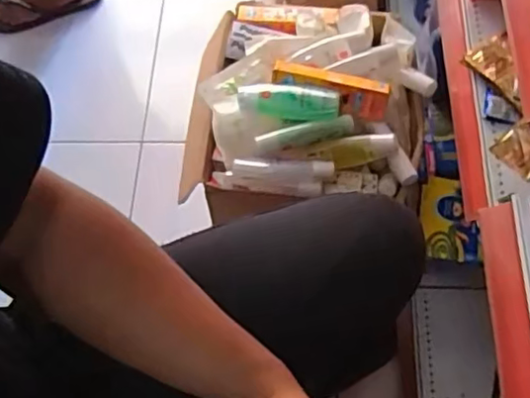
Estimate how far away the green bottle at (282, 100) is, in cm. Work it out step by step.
Edge pixels: (237, 100), (340, 106)
Real size ≈ 14.0 cm
Size in the image = sqrt((340 - 237)^2 + (106 - 100)^2) = 103 px
Focal length ≈ 600 px
Distance = focal length * real size / size in the image = 600 * 14.0 / 103 = 81.6 cm
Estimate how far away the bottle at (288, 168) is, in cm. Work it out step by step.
Edge pixels: (231, 168), (335, 170)
Real size ≈ 14.0 cm
Size in the image = sqrt((335 - 231)^2 + (170 - 168)^2) = 104 px
Distance = focal length * real size / size in the image = 600 * 14.0 / 104 = 80.8 cm
